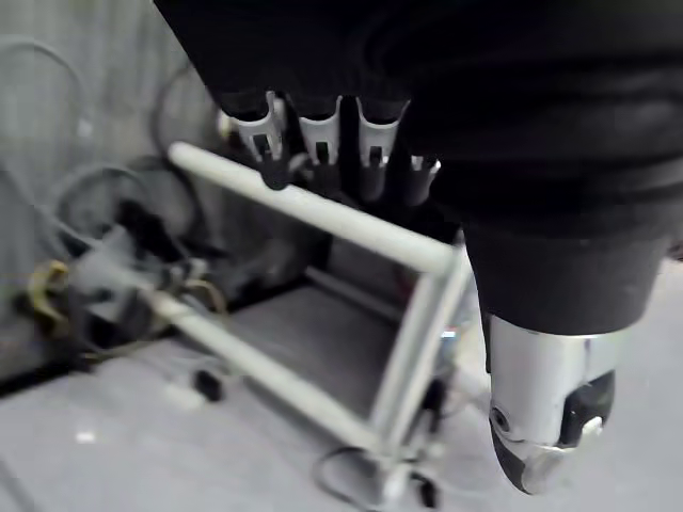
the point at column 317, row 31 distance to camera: 62 millimeters
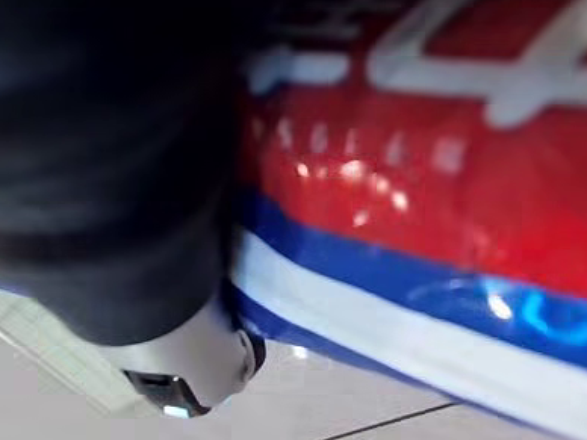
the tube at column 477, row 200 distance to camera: 55 millimeters
